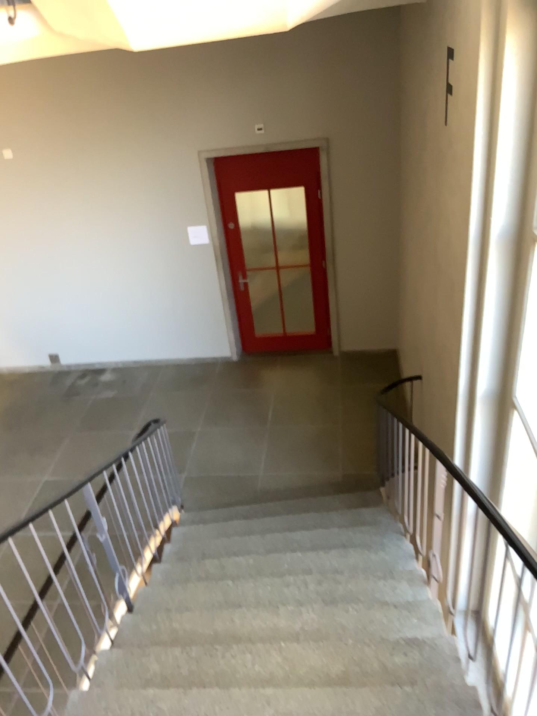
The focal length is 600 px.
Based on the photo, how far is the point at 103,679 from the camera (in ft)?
8.26

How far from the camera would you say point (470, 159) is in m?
2.70

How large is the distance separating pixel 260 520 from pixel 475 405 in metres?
1.83

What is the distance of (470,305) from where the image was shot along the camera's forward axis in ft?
10.0

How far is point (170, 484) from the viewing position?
439cm

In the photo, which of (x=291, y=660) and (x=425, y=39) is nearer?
(x=291, y=660)

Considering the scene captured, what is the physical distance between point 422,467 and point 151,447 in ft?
6.08

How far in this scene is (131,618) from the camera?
9.96ft

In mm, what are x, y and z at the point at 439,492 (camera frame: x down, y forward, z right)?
(893, 3777, 1081)

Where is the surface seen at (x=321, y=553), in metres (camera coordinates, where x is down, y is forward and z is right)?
(1.23, 3.64, 0.33)

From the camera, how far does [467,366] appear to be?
127 inches

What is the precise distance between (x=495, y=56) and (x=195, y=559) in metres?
3.13

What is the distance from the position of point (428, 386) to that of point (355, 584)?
138 centimetres

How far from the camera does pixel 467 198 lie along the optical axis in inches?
111

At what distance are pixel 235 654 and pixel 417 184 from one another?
3.55 meters

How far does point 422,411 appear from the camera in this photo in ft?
13.7

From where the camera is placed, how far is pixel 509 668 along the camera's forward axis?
303cm

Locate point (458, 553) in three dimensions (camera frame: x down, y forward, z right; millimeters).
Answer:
(1295, 3822, 1218)

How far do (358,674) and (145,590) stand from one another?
1.39 metres
